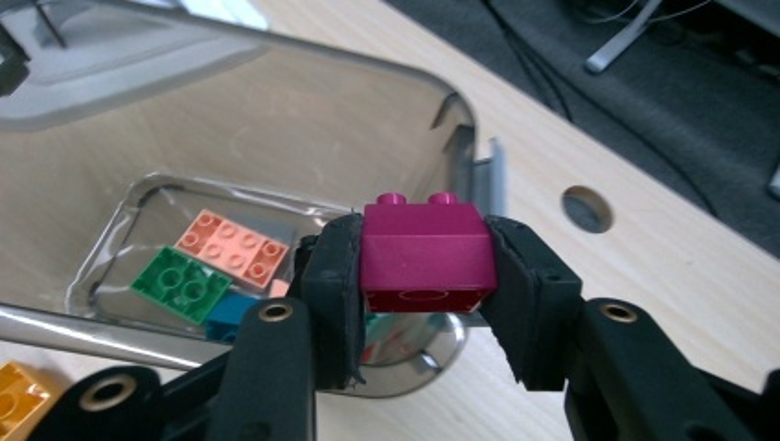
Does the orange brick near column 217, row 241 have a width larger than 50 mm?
no

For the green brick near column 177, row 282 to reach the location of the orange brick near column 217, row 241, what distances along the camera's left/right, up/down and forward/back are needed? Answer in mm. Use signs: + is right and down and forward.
(+17, -23, +18)

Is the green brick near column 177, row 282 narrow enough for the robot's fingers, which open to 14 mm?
no

